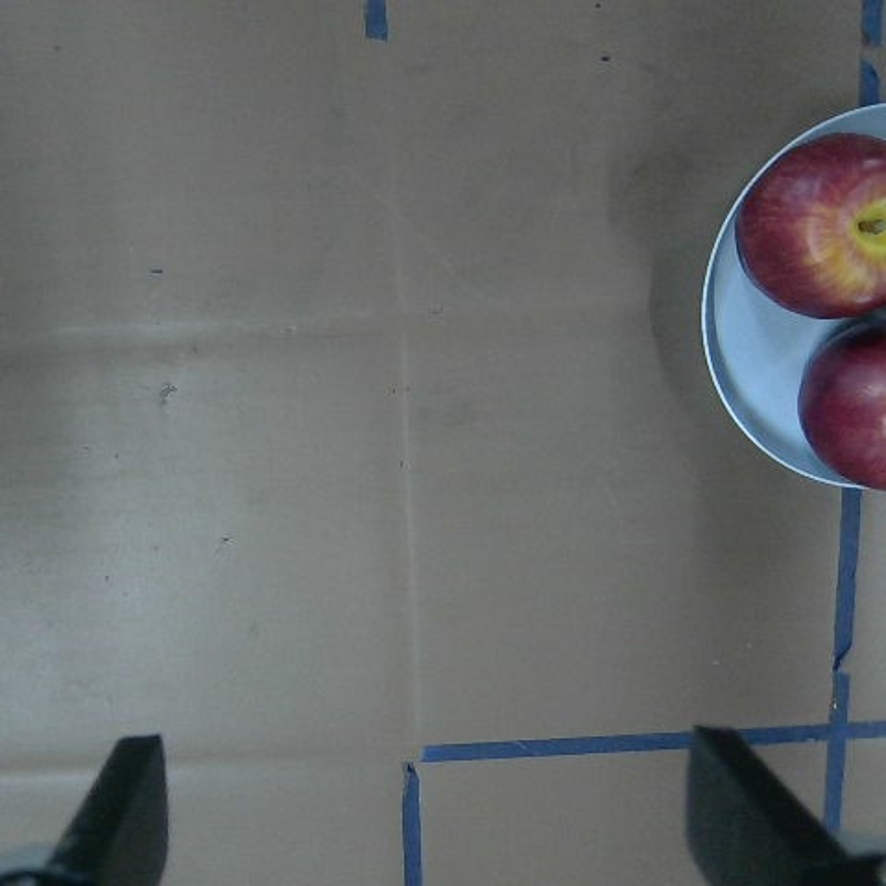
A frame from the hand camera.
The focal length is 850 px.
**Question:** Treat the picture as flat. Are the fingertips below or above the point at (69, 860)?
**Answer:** Above.

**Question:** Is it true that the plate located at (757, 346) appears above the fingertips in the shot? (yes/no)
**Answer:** Yes.

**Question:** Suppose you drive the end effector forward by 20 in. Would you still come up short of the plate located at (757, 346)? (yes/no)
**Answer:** No.

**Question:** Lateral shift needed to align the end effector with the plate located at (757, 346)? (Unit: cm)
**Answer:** 18.8 cm right.

